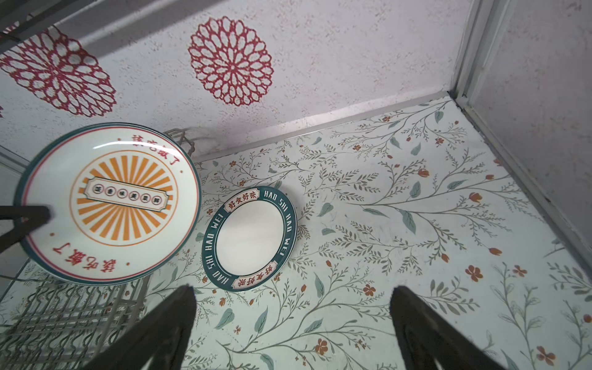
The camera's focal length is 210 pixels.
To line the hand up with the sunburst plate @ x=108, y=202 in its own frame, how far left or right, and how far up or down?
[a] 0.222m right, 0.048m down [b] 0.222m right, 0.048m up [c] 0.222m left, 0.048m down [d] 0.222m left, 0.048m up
[c]

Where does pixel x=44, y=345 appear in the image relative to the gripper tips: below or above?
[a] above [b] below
[b]

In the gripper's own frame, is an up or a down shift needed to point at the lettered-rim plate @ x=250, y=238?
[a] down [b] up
[a]

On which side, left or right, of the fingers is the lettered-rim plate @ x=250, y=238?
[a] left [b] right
[a]

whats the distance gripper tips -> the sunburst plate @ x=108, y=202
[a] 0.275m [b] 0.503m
[a]

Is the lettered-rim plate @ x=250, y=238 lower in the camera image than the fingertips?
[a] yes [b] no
[b]

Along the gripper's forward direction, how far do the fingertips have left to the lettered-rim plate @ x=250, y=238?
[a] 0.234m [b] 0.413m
[a]

